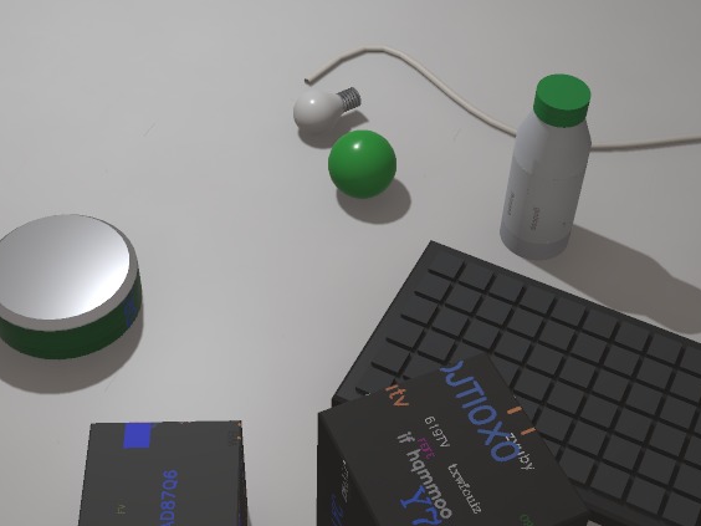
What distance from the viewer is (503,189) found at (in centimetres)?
77.6

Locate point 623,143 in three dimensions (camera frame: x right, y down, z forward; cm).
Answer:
(18.0, -7.9, 80.1)

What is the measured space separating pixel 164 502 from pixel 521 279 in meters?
0.270

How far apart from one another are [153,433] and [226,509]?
52mm

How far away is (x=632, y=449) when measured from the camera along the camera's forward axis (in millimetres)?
629

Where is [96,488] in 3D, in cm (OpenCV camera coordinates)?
(-11.1, 9.8, 53.5)

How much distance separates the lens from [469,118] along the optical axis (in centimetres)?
82.0

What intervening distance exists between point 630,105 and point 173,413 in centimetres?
38.8

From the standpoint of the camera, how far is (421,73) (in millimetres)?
847

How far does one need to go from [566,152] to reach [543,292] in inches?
3.26

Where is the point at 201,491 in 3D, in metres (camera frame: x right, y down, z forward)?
(-0.065, 0.100, 0.535)

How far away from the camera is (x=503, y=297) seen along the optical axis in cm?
69.5

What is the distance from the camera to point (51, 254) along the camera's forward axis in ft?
2.242

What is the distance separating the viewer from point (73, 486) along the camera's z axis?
0.626 meters

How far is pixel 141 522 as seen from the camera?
0.524 m

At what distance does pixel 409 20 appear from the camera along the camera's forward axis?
889 mm
